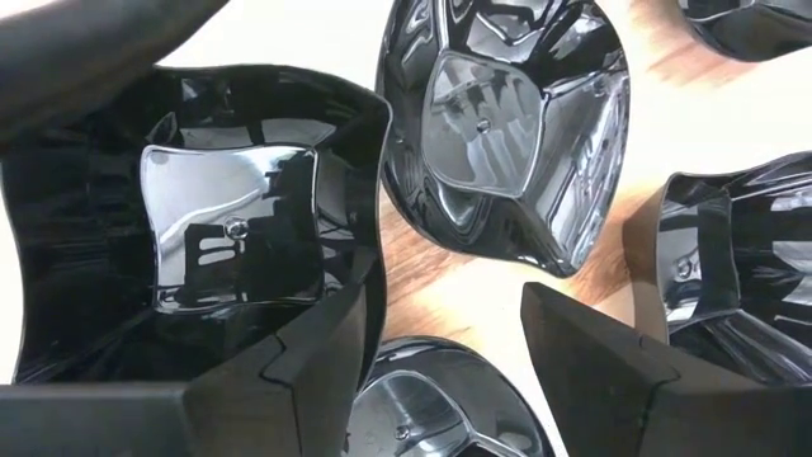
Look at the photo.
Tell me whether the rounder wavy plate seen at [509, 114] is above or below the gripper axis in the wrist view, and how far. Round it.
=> 2 inches up
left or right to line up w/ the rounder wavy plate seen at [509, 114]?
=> Right
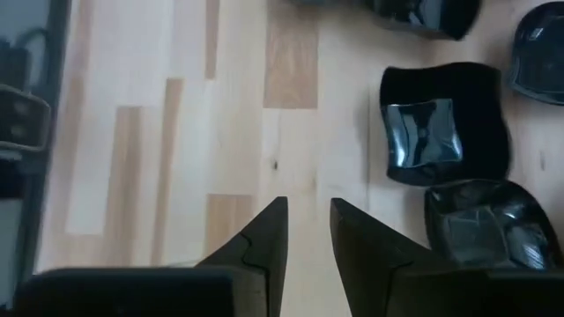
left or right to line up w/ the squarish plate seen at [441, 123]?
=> Right
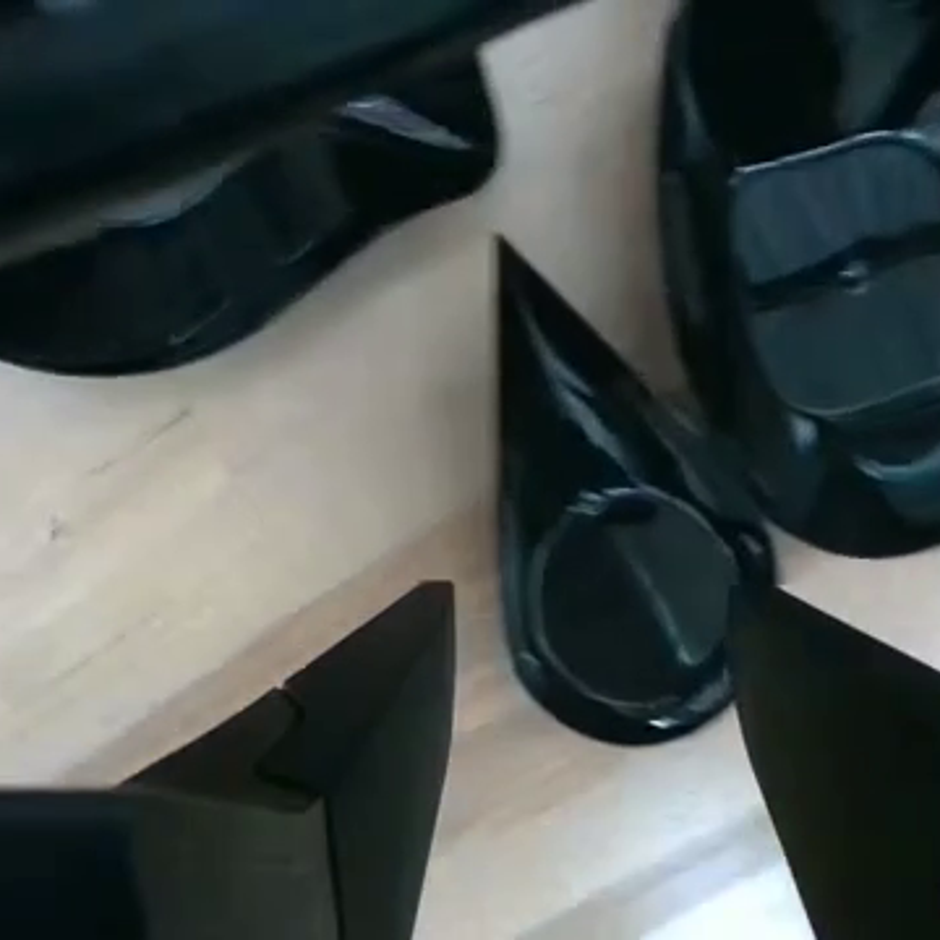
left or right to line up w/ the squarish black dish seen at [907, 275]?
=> Right
